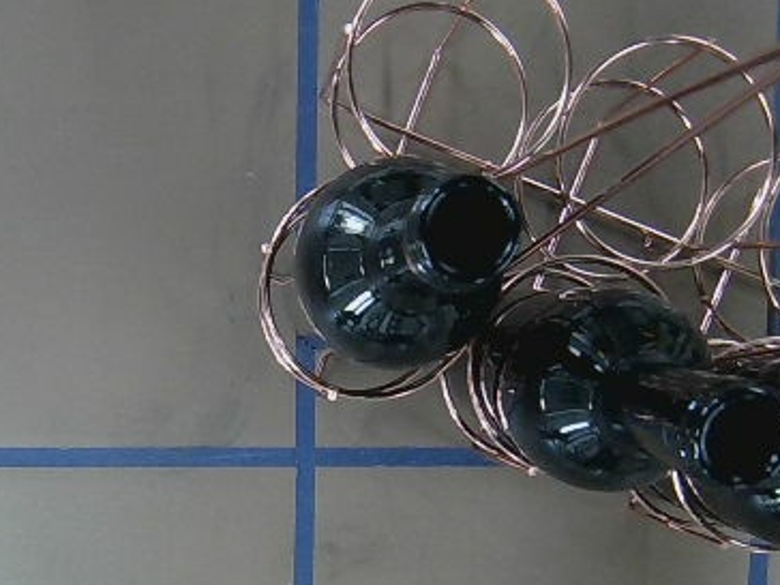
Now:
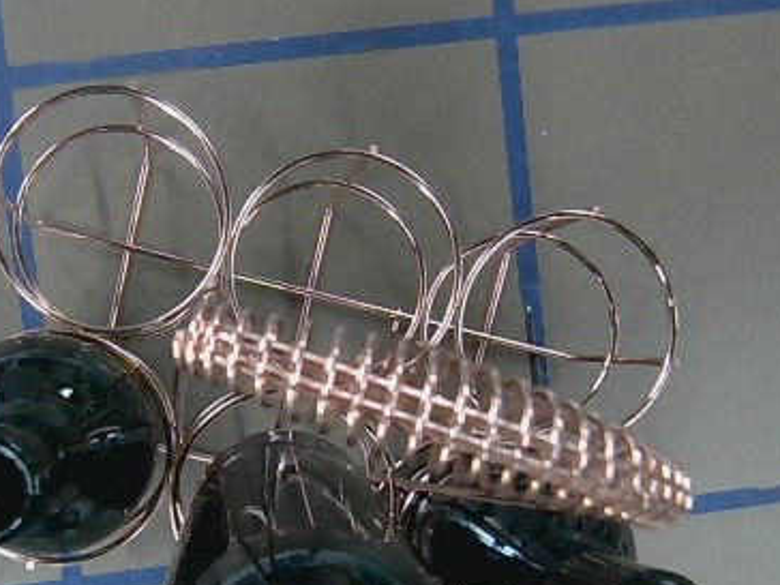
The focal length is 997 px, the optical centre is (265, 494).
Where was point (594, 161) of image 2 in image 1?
out of view
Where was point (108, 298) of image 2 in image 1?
hidden
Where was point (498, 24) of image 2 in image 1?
out of view
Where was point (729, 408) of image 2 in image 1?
out of view
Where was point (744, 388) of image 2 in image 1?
out of view
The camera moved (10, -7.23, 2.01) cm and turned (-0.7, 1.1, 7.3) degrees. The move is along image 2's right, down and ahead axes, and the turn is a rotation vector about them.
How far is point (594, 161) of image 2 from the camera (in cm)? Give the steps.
Same point in image 1: out of view, so can't triangulate
Depth ≈ 47.4 cm
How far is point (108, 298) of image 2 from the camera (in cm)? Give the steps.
Same point in image 1: hidden, so can't triangulate
Depth ≈ 46.7 cm
